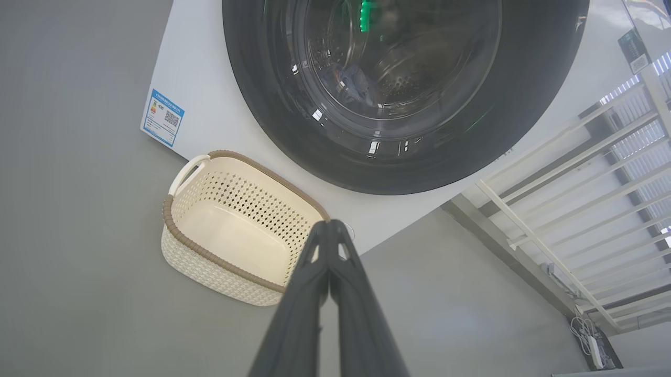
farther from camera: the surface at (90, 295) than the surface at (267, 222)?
no

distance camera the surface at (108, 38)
58.2 centimetres

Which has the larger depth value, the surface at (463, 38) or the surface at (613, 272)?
the surface at (613, 272)

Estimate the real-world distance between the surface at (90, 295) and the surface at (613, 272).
243.6 centimetres

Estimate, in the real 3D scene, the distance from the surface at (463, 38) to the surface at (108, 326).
62.1 centimetres

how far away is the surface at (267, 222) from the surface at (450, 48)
47.9 centimetres

